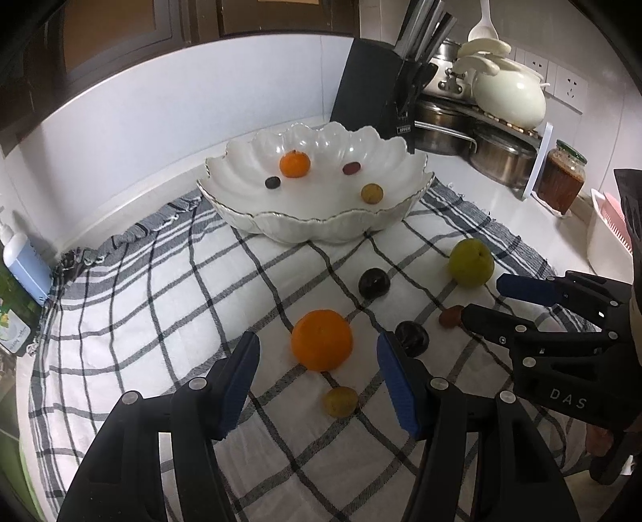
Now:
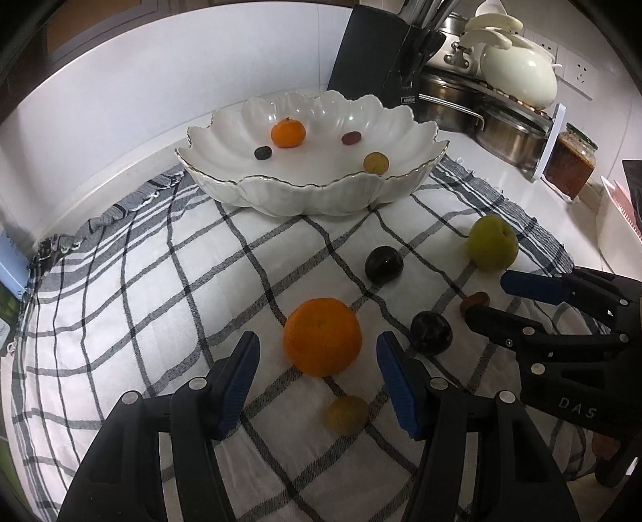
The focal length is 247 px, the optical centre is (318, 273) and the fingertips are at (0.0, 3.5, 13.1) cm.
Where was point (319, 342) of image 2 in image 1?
[320, 344]
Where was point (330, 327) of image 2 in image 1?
[328, 333]
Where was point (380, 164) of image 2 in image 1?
[376, 195]
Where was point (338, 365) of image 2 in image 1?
[334, 363]
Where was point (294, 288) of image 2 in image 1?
[300, 303]
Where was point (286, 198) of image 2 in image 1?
[294, 230]
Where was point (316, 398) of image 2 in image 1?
[316, 389]
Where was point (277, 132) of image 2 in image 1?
[285, 163]
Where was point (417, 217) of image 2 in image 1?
[406, 242]
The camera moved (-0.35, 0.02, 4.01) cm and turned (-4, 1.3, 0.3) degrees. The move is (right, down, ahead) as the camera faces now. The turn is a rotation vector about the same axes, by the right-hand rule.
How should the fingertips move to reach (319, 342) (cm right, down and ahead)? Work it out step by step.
Match in image 1: (320, 344)
Lens distortion: too large to triangulate
Depth by eye ~ 12.1 cm
Right of the camera = (x - centre x) * depth / focal length = (319 - 318) * 12.1 / 247 = 0.0 cm
Down from the camera = (y - centre y) * depth / focal length = (342 - 273) * 12.1 / 247 = 3.4 cm
Offset = (right, down, depth) - fingertips = (0.0, 3.4, 12.1) - (0.0, 3.5, 13.1) = (0.0, -0.1, -1.0) cm
Between the fingers? yes
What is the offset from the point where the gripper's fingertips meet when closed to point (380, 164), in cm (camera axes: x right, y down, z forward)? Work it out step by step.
Match in image 1: (376, 195)
Lens distortion: too large to triangulate
Depth by eye ~ 24.1 cm
Right of the camera ~ 6.7 cm
Down from the camera ~ -11.6 cm
Offset = (right, down, depth) - fingertips = (6.7, -11.6, 24.1) - (0.0, 3.5, 13.1) = (6.7, -15.1, 11.0) cm
Between the fingers? no
